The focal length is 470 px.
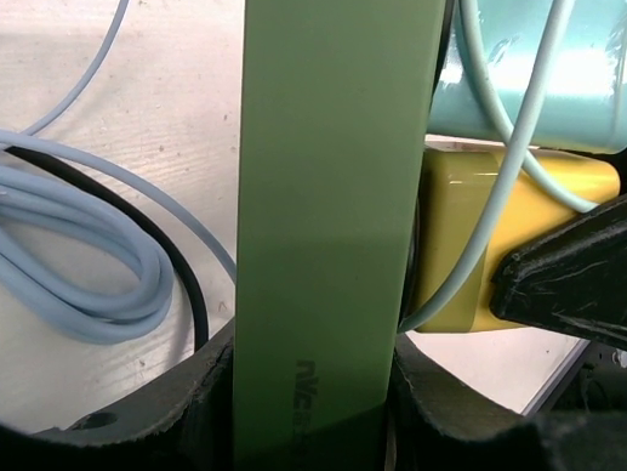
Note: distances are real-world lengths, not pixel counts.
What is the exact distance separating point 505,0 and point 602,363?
51.9 centimetres

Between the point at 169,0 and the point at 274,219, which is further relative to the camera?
the point at 169,0

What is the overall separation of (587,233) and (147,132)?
212mm

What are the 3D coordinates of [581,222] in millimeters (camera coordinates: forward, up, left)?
(91, 3, -54)

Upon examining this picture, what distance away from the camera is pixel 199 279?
0.249 metres

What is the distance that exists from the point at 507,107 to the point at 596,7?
22mm

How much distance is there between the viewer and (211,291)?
252 mm

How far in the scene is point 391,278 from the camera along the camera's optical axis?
0.255 ft

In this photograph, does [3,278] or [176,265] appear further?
[176,265]

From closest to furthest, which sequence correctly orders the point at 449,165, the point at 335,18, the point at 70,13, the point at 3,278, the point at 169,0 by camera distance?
1. the point at 335,18
2. the point at 449,165
3. the point at 3,278
4. the point at 70,13
5. the point at 169,0

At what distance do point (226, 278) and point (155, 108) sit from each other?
95 millimetres

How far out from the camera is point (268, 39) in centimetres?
6.6

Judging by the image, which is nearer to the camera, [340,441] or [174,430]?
[174,430]

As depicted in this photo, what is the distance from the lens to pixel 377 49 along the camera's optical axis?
67mm

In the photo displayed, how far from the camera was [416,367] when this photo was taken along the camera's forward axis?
95 mm

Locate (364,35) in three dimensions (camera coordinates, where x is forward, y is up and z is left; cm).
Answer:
(6.6, 2.8, -0.7)

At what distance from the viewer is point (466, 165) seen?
0.086 metres

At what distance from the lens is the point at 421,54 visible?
6.7 centimetres

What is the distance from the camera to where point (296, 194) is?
2.87 inches

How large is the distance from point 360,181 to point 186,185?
19.4cm

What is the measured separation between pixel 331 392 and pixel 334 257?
26 mm

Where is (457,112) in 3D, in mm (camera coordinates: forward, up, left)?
(81, 22, -25)

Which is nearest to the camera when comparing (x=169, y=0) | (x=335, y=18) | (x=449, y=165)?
(x=335, y=18)
